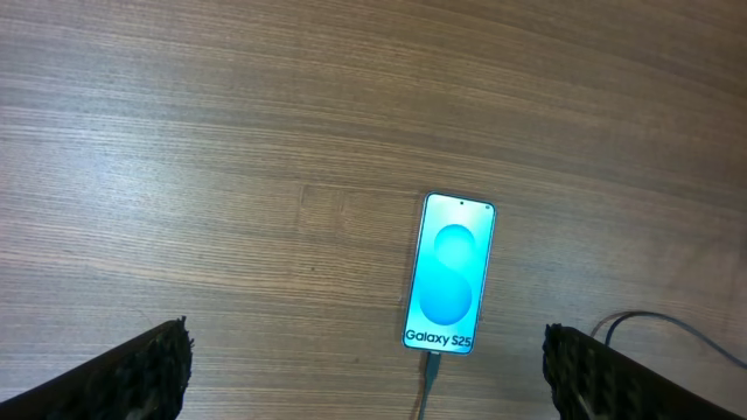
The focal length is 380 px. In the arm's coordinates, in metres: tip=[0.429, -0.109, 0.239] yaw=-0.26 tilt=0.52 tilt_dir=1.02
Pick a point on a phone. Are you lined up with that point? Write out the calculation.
Phone: at (458, 223)
Where the gripper would land: (328, 258)
Error right in the image ≈ 0.121 m
Error up in the image ≈ 0.032 m
Image right, in the arm's axes = (cos(yaw), sin(yaw)) = (cos(-0.26), sin(-0.26)) = (0.966, -0.257)
Image up, in the arm's axes = (-sin(yaw), cos(yaw)) = (0.257, 0.966)
Move = error right × image right + error up × image up = 0.121 × (0.966, -0.257) + 0.032 × (0.257, 0.966) = (0.125, 0.000) m
Target = tip + move = (0.429, -0.109) + (0.125, 0.000) = (0.554, -0.109) m
Length of the move = √(0.125² + 0.000²) = 0.125 m
Lined up (within 0.02 m)? 0.125 ≥ 0.02, so no
